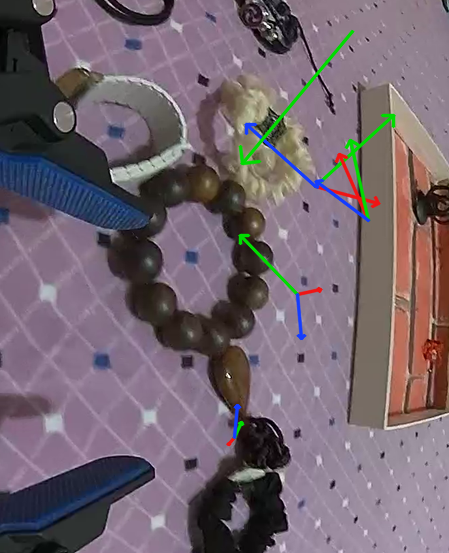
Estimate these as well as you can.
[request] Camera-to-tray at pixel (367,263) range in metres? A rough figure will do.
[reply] 0.35 m.
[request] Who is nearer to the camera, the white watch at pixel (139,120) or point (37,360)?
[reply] Point (37,360).
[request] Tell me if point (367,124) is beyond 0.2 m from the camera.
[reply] Yes.
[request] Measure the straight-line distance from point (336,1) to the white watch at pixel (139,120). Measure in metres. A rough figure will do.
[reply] 0.34 m.
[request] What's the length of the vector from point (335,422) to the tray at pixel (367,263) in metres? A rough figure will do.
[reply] 0.14 m.
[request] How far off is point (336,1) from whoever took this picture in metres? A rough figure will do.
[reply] 0.38 m.
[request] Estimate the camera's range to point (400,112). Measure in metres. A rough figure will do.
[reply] 0.41 m.
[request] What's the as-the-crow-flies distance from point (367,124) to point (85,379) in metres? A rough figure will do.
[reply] 0.35 m.
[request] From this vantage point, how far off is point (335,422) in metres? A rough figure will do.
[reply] 0.31 m.
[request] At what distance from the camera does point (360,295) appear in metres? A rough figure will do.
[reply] 0.35 m.
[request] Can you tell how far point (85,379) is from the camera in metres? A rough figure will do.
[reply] 0.17 m.
